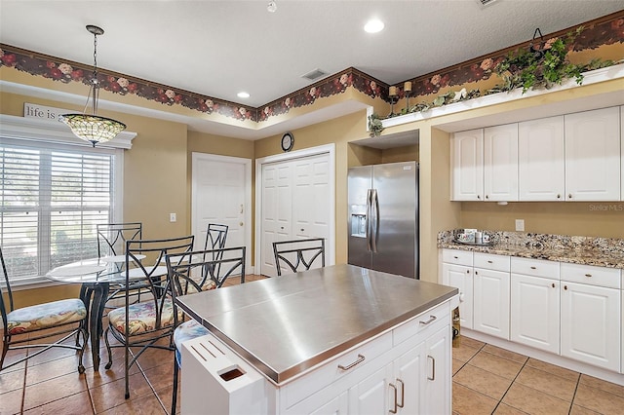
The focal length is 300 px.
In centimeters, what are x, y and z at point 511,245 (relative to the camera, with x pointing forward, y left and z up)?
(316, -209, -40)

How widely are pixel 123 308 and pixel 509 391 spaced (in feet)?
9.84

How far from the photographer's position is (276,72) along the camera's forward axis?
3.47 m

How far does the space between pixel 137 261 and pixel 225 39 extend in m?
2.08

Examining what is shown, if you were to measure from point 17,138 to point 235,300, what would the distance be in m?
3.43

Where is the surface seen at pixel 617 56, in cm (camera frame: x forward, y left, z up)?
(247, -250, 123)

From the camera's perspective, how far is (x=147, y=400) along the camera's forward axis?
2045 mm

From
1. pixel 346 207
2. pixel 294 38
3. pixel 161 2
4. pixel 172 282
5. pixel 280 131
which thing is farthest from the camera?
pixel 280 131

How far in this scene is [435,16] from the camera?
7.98ft

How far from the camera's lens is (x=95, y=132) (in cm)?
258

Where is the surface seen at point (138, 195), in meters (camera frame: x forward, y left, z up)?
(3.99, 2.29, 0.16)

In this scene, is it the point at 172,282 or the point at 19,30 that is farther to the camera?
the point at 19,30

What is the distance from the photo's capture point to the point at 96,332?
234cm

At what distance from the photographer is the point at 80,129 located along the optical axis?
252 centimetres

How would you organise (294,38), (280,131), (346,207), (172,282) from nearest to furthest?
(172,282)
(294,38)
(346,207)
(280,131)

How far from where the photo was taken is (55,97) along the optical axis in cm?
331

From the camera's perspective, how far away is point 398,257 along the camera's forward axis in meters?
3.30

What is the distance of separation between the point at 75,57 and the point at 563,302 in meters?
5.13

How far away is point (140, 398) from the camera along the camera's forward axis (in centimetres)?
206

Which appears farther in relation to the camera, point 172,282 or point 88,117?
point 88,117

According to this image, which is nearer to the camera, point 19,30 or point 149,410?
point 149,410

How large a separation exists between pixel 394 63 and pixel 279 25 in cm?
138

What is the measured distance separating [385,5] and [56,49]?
3.14 metres
